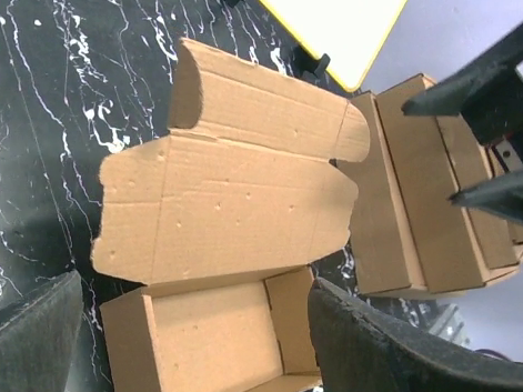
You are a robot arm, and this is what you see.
Give the horizontal offset in the image from the fingertips to the box at pixel (x=221, y=209). Report lengths in millimetres.
17 millimeters to the right
how much further does the gripper need to advance to be level with the box at pixel (x=221, y=209)
A) 57 millimeters B) 112 millimeters
B)
